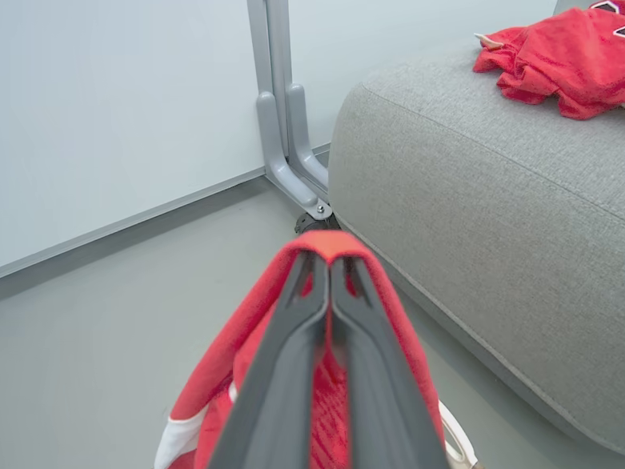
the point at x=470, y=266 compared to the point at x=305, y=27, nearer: The point at x=470, y=266.
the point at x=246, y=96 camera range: 72.9 cm.
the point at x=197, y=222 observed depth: 82.1 cm.
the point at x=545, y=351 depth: 39.6 cm.
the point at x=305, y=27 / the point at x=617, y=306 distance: 65.7 cm.
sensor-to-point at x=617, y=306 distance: 32.5 cm.
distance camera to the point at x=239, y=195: 89.0 cm.
